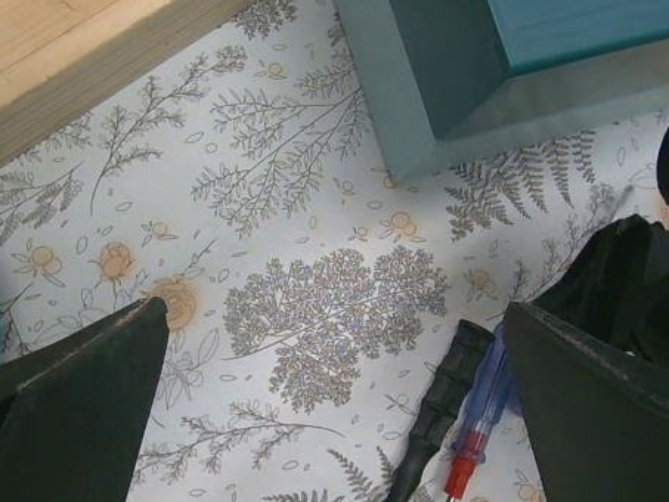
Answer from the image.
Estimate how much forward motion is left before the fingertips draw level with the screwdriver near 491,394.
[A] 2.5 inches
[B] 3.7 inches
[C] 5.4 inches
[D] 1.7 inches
[A] 2.5 inches
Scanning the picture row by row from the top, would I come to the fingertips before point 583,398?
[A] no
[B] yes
[B] yes
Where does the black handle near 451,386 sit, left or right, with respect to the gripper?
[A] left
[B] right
[B] right
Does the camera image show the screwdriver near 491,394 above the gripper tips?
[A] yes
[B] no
[B] no
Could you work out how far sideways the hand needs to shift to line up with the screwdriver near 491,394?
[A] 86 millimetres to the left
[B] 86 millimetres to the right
[B] 86 millimetres to the right
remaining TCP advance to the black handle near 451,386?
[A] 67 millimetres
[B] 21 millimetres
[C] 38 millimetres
[A] 67 millimetres
